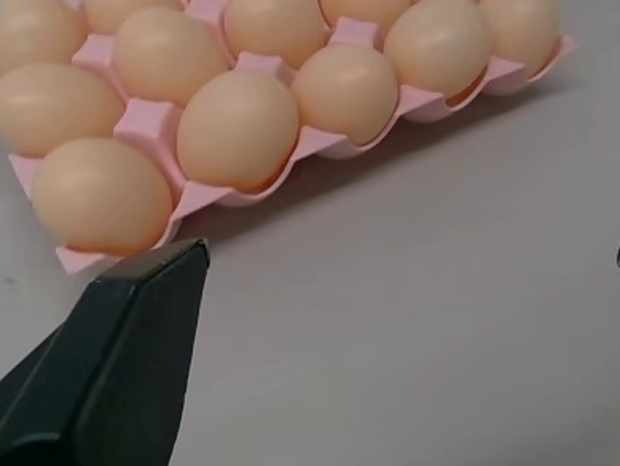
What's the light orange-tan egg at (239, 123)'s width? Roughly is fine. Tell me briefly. About 0.04m, judging by the image.
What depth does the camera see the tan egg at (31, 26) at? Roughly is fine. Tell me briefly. 0.24m.
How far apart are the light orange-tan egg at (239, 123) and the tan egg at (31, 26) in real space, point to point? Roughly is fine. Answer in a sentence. My estimate is 0.10m.
